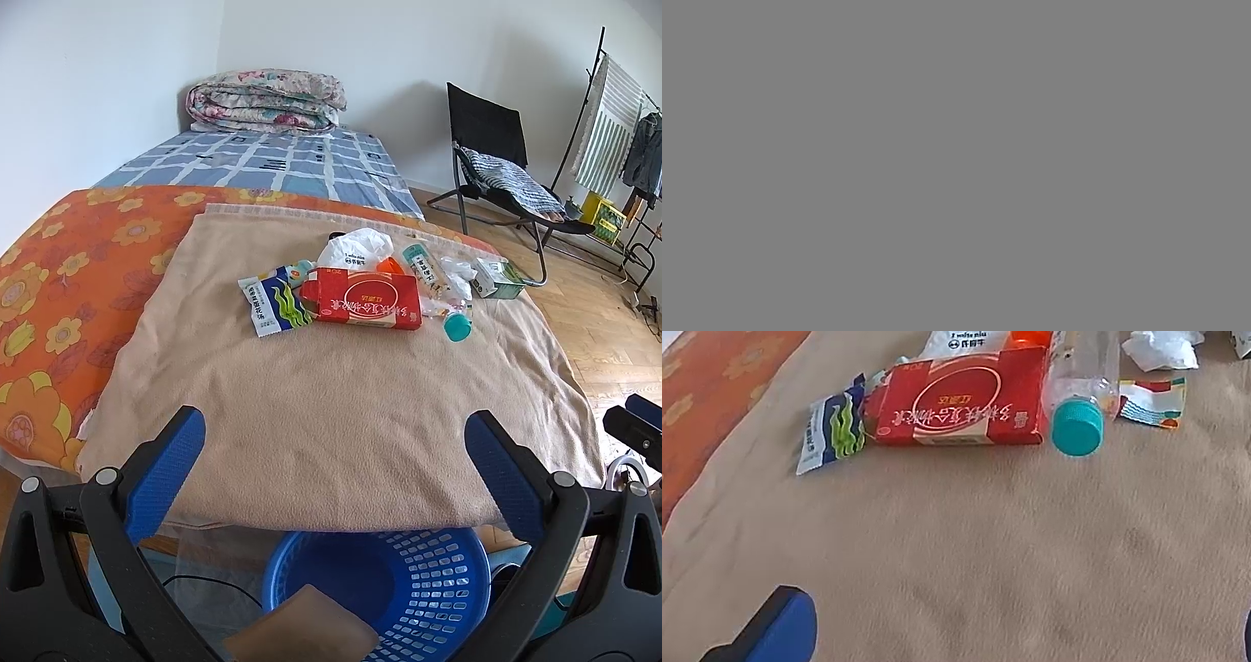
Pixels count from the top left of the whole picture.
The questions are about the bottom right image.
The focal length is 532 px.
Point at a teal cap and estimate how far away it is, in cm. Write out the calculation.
Location: (1077, 426)
Edges: (1077, 397), (1077, 456)
Span in the image = 456 - 397 = 59 px
Physical span ≈ 3.7 cm
Depth = focal length * physical span / span in the image = 532 * 3.7 / 59 = 33.4 cm
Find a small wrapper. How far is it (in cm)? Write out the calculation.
Location: (1151, 401)
Edges: (1118, 403), (1184, 403)
Span in the image = 1184 - 1118 = 66 px
Physical span ≈ 5.0 cm
Depth = focal length * physical span / span in the image = 532 * 5.0 / 66 = 40.3 cm
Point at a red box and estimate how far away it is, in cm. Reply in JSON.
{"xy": [966, 405], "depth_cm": 40.1}
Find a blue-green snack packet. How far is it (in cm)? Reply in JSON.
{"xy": [828, 431], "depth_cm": 43.5}
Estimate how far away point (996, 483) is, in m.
0.372
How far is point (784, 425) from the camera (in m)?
0.495
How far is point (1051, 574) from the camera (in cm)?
30.8
